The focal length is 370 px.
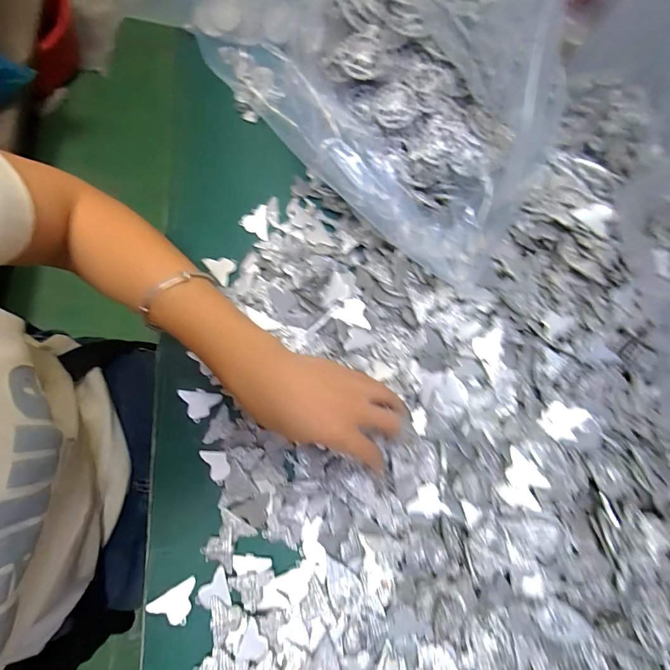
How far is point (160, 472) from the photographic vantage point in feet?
1.068

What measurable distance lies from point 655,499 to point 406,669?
0.862ft

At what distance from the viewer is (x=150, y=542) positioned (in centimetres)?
31.2

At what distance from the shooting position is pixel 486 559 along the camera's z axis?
0.301 m

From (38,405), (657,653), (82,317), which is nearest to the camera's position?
(38,405)

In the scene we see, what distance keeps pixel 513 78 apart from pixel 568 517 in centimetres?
38.2

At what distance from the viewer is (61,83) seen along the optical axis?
1.192 meters

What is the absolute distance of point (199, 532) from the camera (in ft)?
1.037

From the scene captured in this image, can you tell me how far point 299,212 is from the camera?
0.396 meters

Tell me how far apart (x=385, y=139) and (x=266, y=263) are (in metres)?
0.157

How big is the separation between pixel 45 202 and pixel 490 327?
366mm

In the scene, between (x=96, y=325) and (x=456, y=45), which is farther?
(x=96, y=325)

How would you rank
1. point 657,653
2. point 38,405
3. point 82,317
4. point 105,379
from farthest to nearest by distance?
point 82,317 > point 105,379 > point 657,653 > point 38,405

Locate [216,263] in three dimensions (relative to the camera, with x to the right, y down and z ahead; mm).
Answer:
(-118, -71, 372)

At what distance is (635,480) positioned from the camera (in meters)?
0.339

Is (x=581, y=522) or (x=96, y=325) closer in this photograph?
(x=581, y=522)

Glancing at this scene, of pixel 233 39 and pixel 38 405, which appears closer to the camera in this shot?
pixel 38 405

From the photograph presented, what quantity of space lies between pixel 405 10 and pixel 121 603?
0.632 meters

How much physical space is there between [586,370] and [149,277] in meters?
0.384

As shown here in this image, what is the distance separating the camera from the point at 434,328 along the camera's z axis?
35.1cm

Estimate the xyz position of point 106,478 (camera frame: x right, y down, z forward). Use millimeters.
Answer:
(-219, 137, 357)

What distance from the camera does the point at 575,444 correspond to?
0.346 m

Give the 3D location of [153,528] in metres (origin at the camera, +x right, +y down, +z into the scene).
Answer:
(-0.153, 0.163, 0.316)
